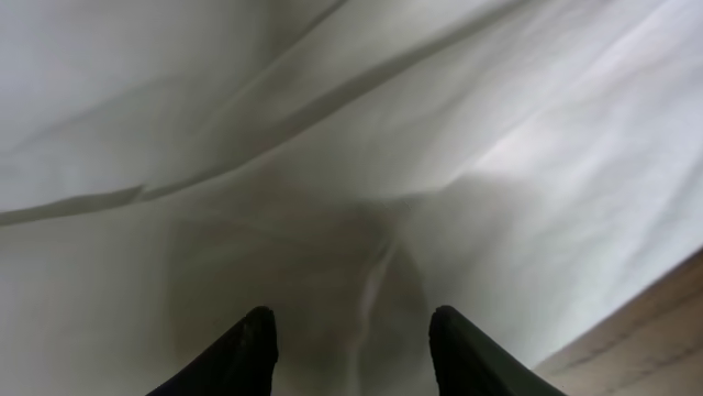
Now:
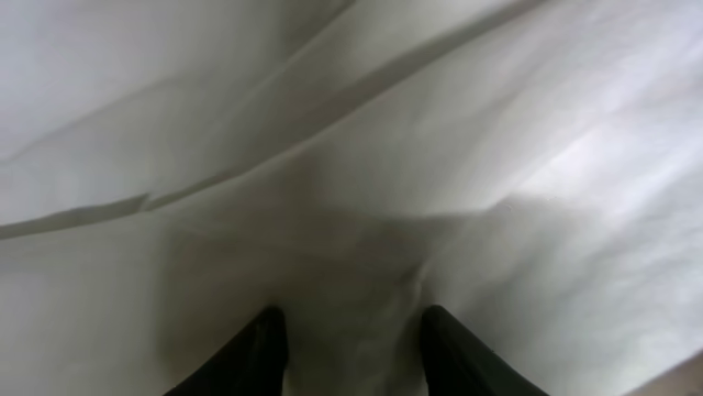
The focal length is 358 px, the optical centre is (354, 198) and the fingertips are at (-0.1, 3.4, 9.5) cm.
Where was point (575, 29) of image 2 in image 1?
[515, 40]
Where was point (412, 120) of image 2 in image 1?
[381, 119]
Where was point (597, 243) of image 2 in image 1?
[539, 222]
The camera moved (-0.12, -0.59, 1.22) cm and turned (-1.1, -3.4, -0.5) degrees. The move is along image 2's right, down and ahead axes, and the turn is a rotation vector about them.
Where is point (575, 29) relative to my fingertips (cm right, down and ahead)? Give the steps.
Match in image 1: (515, 40)
Lens distortion: small
Corrected for the turn = (515, 40) rotated by (1.1, 3.4, 0.5) degrees = (544, 28)
Shift in x = 544 − 575 = -31 px
Pixels from centre = 544 − 354 = 190 px
Depth = (focal length × move right − pixels from centre × move ahead) ÷ shift = (358 × (-0.12) − 190 × 1.22) ÷ (-31) = (-42.96 − 231.8) ÷ (-31) = -274.76 ÷ (-31) = 8.9 cm
Right of the camera ≈ 5.6 cm
Down from the camera ≈ -4.3 cm
Offset = (right, down, depth) − fingertips = (5.6, -4.3, 8.9) − (-0.1, 3.4, 9.5) = (5.7, -7.7, -0.6) cm
Would closing now pinch that exact spot? no
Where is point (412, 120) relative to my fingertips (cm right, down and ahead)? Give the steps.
Match in image 1: (381, 119)
Lens distortion: small
Corrected for the turn = (381, 119) rotated by (1.1, 3.4, 0.5) degrees = (403, 112)
Shift in x = 403 − 412 = -9 px, too small to triangulate
Depth ≈ 9.7 cm
Right of the camera = (x − centre x) × depth ÷ focal length = (412 − 354) × 9.7 ÷ 358 = 1.6 cm
Down from the camera = (y − centre y) × depth ÷ focal length = (120 − 198) × 9.7 ÷ 358 = -2.1 cm
Offset = (right, down, depth) − fingertips = (1.6, -2.1, 9.7) − (-0.1, 3.4, 9.5) = (1.7, -5.5, 0.2) cm
Would closing now pinch that exact spot? no
